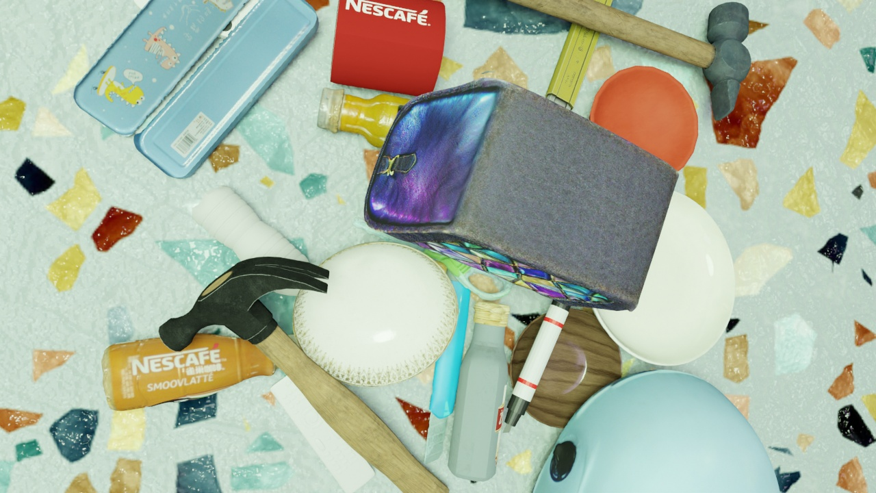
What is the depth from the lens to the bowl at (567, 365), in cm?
64.3
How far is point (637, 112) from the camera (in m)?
0.647
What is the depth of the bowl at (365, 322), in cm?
58.2
